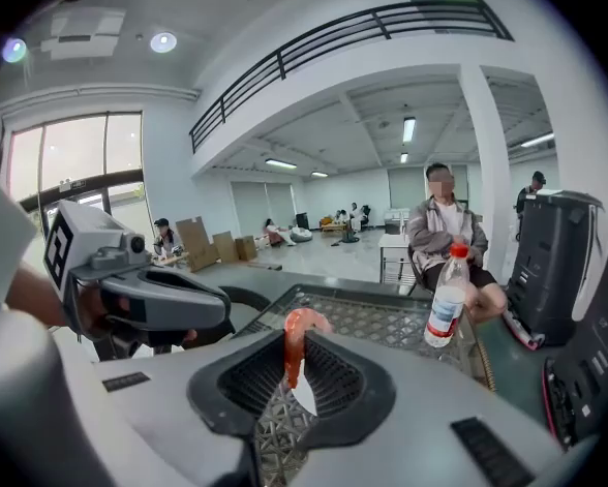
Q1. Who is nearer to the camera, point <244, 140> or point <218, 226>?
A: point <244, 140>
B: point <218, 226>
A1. A

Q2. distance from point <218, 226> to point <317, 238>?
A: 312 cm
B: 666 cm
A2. A

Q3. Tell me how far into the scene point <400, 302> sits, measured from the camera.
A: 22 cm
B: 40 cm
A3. B

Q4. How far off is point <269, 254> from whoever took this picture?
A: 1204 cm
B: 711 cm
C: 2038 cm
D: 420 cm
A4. D

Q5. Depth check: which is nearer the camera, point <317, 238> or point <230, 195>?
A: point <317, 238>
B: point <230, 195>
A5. B

